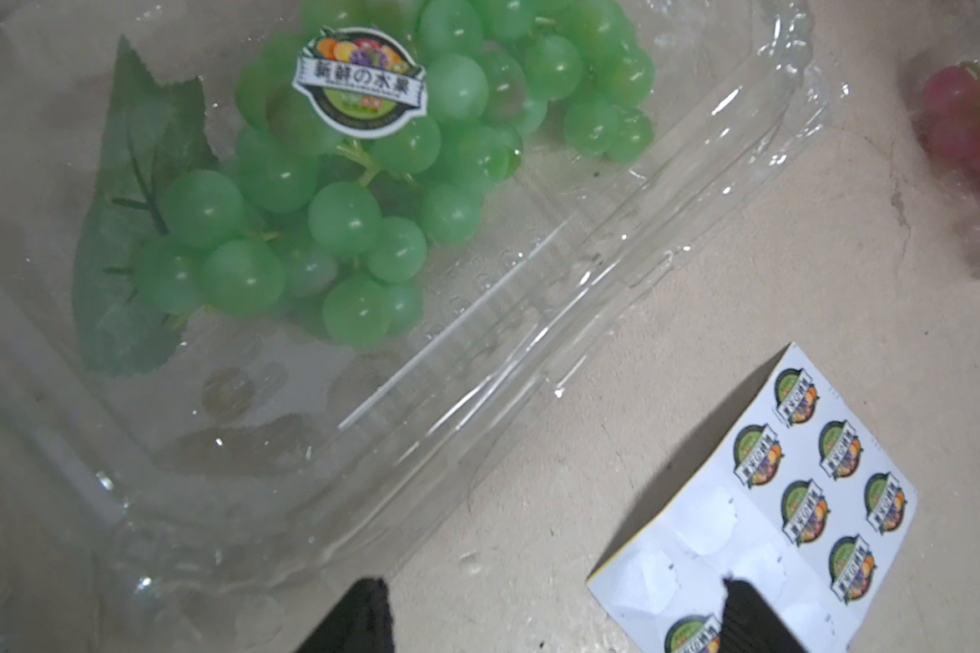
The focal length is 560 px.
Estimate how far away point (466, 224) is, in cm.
16.7
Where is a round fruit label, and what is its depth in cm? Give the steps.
Location: (360, 76)
Edge pixels: (323, 35), (401, 126)
Size in the image = √((401 - 323)² + (126 - 35)²) = 120 px
Real size ≈ 2.2 cm
Distance = focal length · real size / size in the image = 560 · 2.2 / 120 = 10.3 cm
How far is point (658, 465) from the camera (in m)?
0.20
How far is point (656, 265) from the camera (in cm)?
21.1
